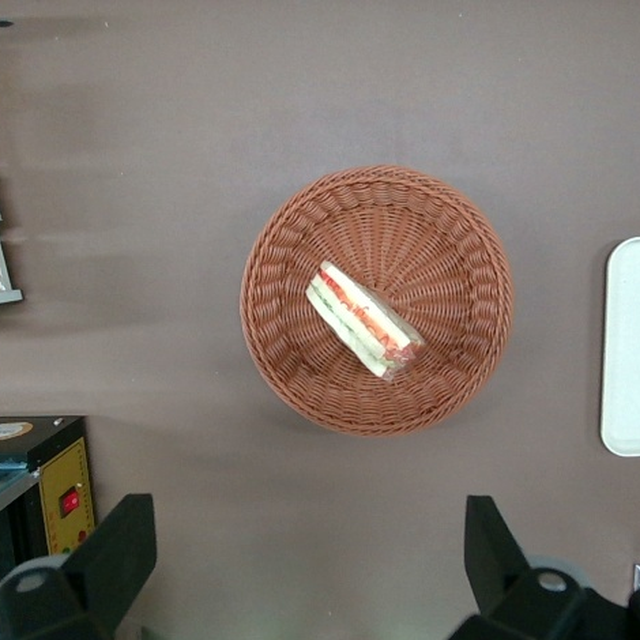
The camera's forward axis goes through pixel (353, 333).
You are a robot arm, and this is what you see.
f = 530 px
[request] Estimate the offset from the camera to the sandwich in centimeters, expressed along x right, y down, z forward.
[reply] [1.2, -1.3, 51.7]
